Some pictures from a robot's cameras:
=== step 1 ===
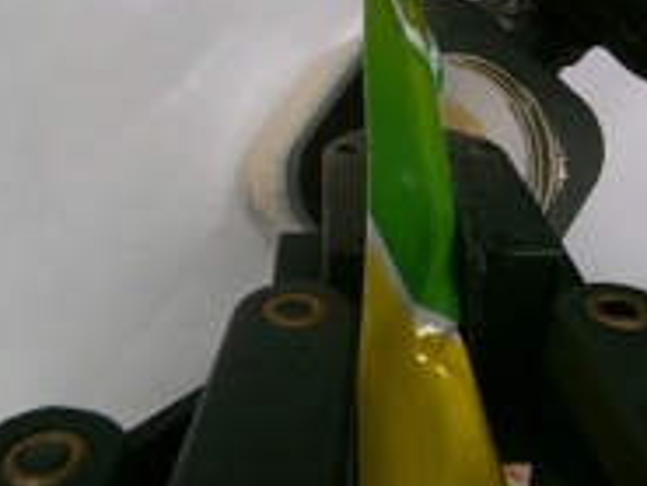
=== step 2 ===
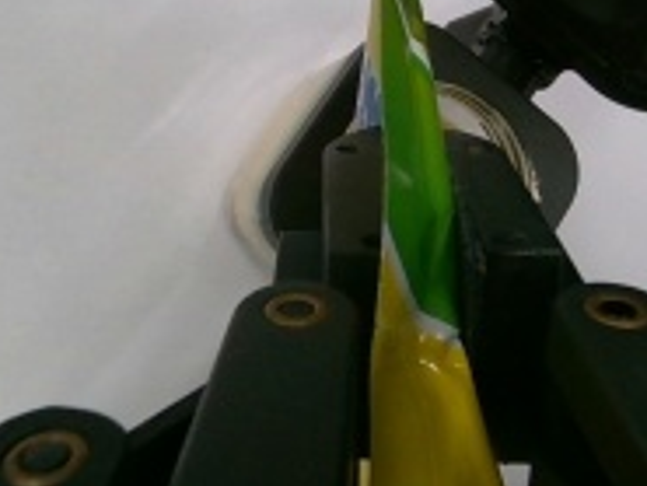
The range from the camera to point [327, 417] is 0.06 m.
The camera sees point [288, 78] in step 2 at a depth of 0.27 m.
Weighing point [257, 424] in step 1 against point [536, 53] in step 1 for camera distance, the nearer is point [257, 424] in step 1.
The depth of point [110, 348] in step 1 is 0.25 m.
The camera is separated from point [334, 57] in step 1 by 0.27 m.
